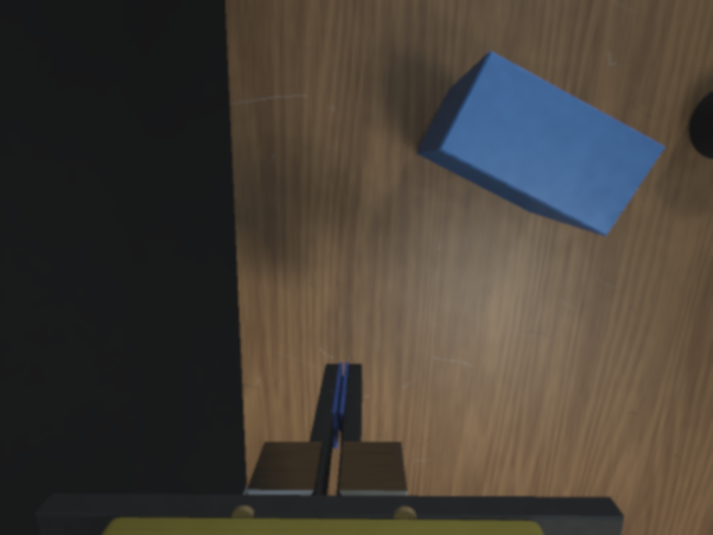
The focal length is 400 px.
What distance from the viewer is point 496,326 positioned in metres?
0.239

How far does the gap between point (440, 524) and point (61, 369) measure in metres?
0.489

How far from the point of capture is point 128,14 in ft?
1.784

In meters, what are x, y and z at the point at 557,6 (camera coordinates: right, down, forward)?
(0.098, -0.127, 0.196)

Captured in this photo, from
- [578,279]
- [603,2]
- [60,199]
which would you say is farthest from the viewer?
[60,199]

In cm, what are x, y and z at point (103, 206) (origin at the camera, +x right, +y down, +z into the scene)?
(-31.1, -7.5, 49.7)

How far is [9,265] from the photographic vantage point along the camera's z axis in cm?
36.8

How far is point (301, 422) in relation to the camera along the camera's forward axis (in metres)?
0.260

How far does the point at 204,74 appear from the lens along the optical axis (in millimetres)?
789

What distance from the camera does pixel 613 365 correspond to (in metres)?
0.242

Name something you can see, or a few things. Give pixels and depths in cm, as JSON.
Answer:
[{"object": "box", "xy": [538, 146], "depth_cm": 14.1}]

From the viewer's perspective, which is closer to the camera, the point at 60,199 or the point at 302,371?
the point at 302,371

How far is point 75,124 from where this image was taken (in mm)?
449

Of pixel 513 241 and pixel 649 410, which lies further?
pixel 649 410

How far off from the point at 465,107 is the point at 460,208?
8.8 cm

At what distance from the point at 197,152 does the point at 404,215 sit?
2.153 feet

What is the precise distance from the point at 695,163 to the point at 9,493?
584mm

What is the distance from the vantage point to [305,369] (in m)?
0.250
